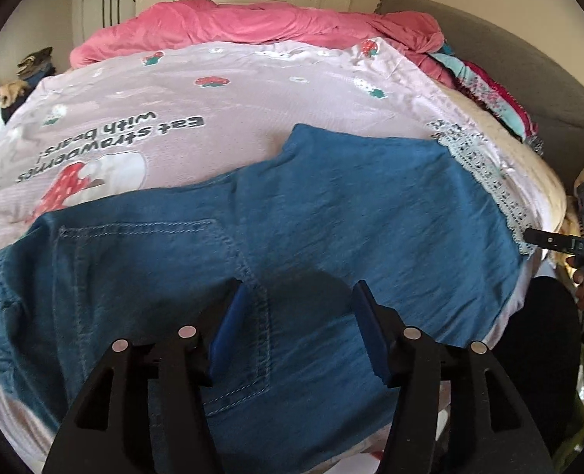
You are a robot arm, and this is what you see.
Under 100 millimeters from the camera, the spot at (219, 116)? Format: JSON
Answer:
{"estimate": false}
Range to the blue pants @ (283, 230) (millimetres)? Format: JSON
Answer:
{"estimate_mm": 139}
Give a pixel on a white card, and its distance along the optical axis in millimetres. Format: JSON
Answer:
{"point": null, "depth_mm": null}
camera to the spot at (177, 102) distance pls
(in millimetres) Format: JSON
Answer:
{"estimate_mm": 248}
